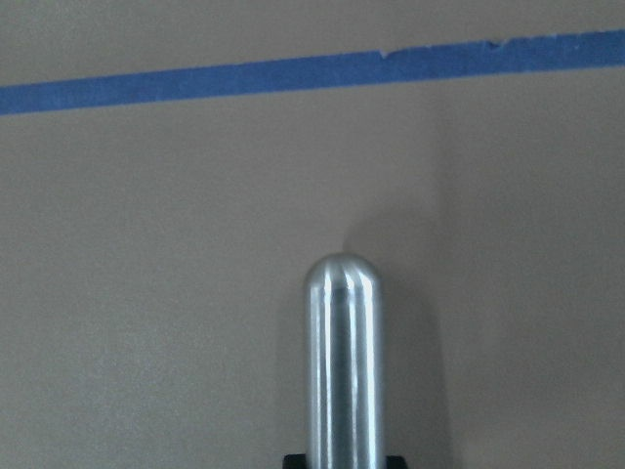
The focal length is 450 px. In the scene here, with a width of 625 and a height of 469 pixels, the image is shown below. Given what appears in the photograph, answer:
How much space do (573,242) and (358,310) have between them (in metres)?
0.069

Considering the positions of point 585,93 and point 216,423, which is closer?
point 585,93

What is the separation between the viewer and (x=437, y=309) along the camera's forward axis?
0.150 meters

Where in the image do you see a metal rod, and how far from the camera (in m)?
(342, 371), 0.136 m

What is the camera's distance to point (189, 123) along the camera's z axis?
0.499 feet

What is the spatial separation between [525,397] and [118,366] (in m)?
0.148

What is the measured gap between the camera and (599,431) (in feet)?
0.485

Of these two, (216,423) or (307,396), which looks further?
(216,423)

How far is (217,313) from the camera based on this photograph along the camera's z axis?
0.164 m

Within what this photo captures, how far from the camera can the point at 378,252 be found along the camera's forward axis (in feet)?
0.489

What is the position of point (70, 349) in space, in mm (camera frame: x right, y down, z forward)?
(-95, 44, 178)

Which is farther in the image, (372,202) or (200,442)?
(200,442)

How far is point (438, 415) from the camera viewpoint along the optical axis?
0.513ft

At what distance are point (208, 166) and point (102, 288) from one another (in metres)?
0.064

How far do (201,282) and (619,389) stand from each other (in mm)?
143

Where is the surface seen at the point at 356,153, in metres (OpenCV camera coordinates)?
(0.014, -0.026, 0.144)

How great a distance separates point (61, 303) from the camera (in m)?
0.175

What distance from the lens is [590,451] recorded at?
0.149m
